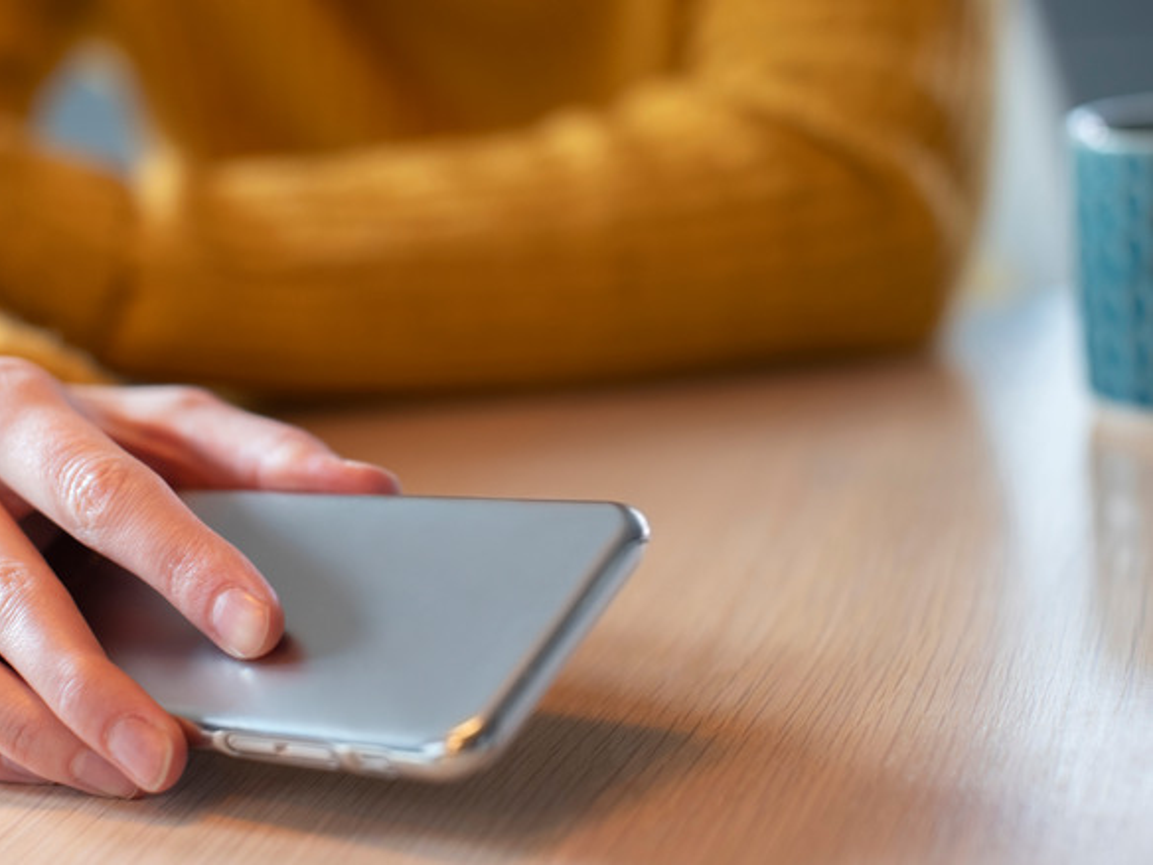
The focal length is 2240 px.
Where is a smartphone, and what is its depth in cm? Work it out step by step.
Position in the image: (378, 623)
Edges: (111, 658), (614, 593)
Size in the image = √((614 − 111)² + (658 − 593)²) = 507 px
True size ≈ 10.8 cm
Distance = focal length × true size ÷ size in the image = 2240 × 10.8 ÷ 507 = 47.7 cm
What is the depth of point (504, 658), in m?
0.45
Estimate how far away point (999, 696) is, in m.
0.51
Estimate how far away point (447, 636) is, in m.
0.47
